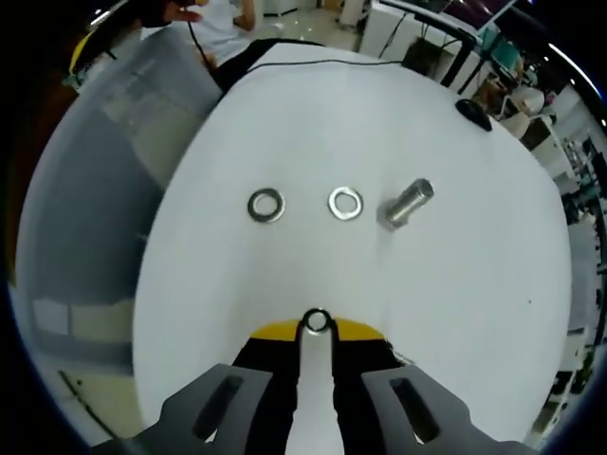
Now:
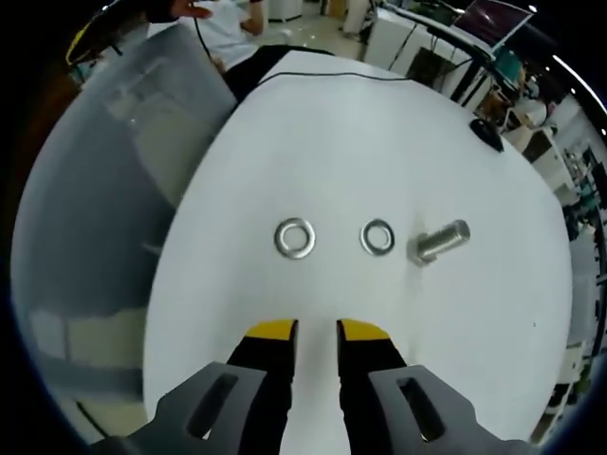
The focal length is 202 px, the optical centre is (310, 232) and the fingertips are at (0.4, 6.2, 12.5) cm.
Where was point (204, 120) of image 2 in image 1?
[193, 113]
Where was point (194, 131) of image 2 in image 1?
[183, 122]
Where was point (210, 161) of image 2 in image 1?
[195, 148]
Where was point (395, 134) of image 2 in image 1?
[372, 112]
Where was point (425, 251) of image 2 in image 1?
[394, 215]
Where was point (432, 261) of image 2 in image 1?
[403, 225]
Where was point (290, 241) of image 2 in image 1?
[262, 207]
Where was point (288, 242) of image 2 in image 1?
[260, 209]
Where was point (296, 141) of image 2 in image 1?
[273, 123]
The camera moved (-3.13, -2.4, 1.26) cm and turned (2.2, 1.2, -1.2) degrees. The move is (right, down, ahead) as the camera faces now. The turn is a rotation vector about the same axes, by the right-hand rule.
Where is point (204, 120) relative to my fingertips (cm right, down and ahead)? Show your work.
Match in image 1: (193, 113)
Lens distortion: too large to triangulate
Estimated depth ≈ 20.9 cm
Right of the camera ≈ -13.9 cm
Down from the camera ≈ -14.6 cm
Offset = (right, down, depth) − fingertips = (-13.9, -14.6, 20.9) − (0.4, 6.2, 12.5) = (-14.3, -20.8, 8.4) cm
Between the fingers? no
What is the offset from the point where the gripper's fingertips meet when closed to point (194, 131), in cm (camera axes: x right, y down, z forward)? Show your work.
Match in image 1: (183, 122)
Lens distortion: too large to triangulate
Estimated depth ≈ 20.1 cm
Right of the camera ≈ -14.6 cm
Down from the camera ≈ -12.7 cm
Offset = (right, down, depth) − fingertips = (-14.6, -12.7, 20.1) − (0.4, 6.2, 12.5) = (-15.0, -18.9, 7.6) cm
Between the fingers? no
